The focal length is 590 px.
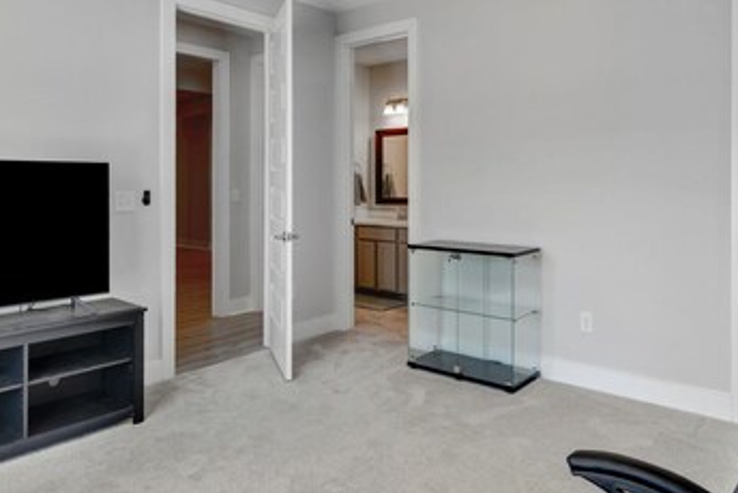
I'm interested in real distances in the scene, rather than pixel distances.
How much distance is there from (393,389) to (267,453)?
98cm

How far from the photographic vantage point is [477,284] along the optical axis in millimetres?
4007

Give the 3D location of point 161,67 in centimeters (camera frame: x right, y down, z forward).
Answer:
(-127, -112, 365)

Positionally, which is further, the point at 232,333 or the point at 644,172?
the point at 232,333

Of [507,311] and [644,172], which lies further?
[507,311]

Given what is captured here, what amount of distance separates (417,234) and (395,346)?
84 centimetres

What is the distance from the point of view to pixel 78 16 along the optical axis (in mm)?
3312

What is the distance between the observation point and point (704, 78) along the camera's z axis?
293cm

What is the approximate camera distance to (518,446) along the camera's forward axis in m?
2.85

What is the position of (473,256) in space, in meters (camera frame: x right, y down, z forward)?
(0.71, 0.05, 3.92)

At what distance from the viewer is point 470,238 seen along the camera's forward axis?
13.4 feet

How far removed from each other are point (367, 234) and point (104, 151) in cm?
310

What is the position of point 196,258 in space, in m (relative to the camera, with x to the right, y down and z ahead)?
(-2.42, 0.13, 8.65)

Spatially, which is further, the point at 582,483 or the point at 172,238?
the point at 172,238

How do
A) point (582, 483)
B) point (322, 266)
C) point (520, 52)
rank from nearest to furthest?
point (582, 483)
point (520, 52)
point (322, 266)

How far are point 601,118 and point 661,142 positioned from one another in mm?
378

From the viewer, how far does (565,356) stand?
368 cm

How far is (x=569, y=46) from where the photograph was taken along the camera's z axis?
3447 millimetres

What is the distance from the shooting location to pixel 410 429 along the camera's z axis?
306cm

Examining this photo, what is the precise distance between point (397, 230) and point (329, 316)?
131 cm

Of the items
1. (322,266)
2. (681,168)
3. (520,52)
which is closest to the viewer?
(681,168)

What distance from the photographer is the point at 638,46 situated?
316cm

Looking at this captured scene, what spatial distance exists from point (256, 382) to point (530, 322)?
5.76ft
